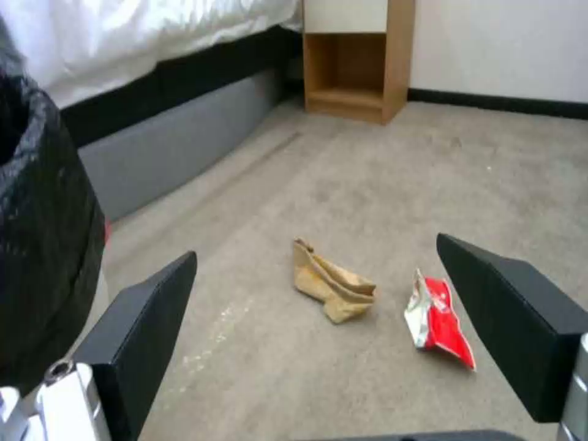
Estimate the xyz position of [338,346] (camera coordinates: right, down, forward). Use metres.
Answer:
(0.076, 0.166, 0.511)

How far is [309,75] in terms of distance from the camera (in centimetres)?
139.8

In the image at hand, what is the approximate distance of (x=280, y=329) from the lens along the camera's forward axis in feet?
1.793

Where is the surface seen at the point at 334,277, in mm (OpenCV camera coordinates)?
(79, 88, 579)

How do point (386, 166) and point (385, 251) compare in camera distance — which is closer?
point (385, 251)

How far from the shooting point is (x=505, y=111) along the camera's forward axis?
1263mm

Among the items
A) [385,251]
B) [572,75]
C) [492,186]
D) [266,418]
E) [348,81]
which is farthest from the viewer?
[348,81]

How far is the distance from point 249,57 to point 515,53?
1052mm

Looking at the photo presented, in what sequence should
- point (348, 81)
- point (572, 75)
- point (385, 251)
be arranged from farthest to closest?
point (348, 81)
point (572, 75)
point (385, 251)

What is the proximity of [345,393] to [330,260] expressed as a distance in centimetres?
26.0

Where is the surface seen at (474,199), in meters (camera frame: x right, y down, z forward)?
(0.488, -0.035, 0.809)

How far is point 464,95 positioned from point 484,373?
1.152 m

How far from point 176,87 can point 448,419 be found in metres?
0.939

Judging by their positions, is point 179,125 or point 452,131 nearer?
point 179,125

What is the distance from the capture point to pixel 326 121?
1.349 m

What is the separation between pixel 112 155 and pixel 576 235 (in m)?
1.146

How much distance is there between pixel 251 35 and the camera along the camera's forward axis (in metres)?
1.152

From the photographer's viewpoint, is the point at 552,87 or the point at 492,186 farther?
the point at 552,87

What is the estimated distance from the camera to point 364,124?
50.63 inches

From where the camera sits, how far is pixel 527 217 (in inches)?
28.79

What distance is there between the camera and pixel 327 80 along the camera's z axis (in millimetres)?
1534

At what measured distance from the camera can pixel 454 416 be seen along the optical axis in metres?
0.415

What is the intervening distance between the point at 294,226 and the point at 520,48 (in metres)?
1.096
